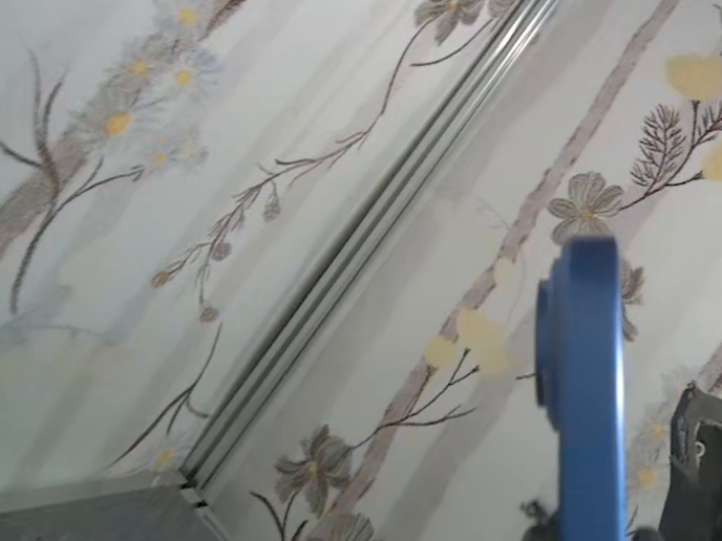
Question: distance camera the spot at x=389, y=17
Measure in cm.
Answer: 77.8 cm

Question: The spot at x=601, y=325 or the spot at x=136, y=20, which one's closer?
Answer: the spot at x=601, y=325

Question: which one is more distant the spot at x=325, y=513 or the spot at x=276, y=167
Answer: the spot at x=325, y=513

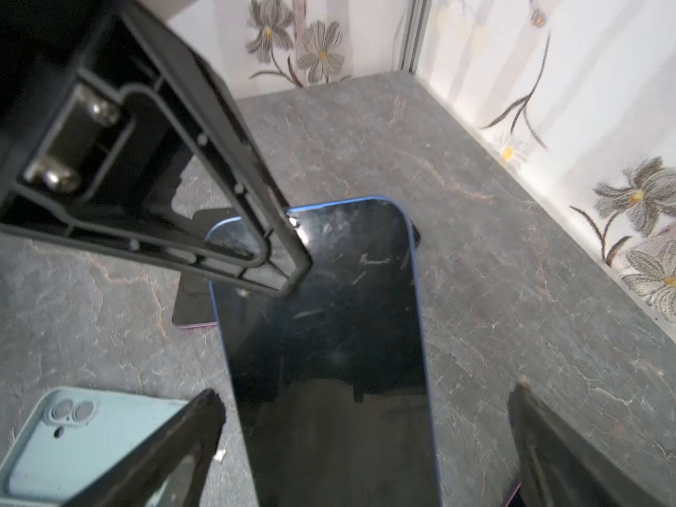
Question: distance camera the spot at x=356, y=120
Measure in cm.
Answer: 51.3 cm

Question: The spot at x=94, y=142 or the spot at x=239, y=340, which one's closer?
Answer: the spot at x=94, y=142

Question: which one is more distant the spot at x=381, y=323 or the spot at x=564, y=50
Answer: the spot at x=564, y=50

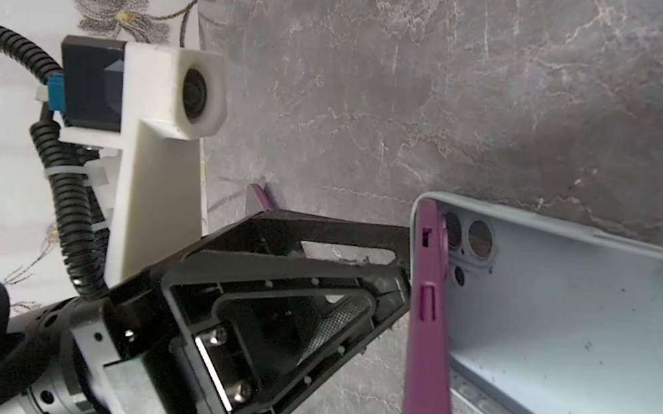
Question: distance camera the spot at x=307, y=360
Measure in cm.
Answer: 17.5 cm

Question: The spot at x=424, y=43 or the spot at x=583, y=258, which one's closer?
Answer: the spot at x=583, y=258

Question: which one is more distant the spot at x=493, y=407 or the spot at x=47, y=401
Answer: the spot at x=47, y=401

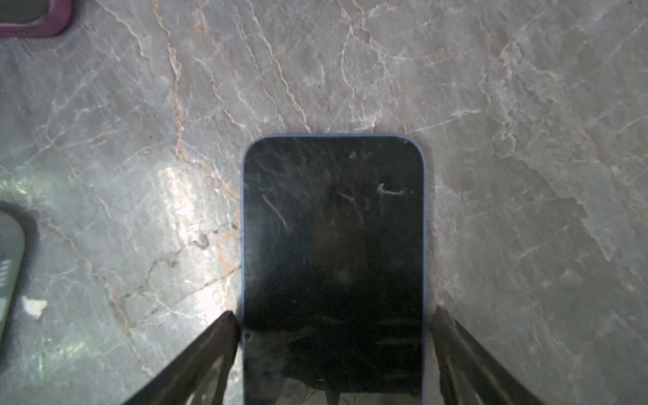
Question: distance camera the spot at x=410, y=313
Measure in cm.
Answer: 9.4 cm

